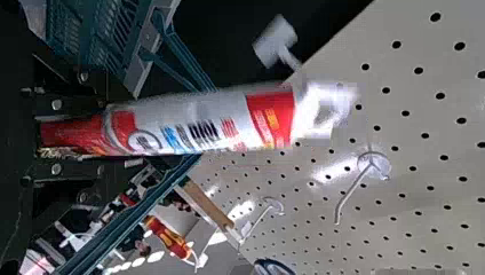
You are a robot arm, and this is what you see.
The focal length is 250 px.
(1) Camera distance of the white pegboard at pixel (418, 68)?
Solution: 20.7 cm
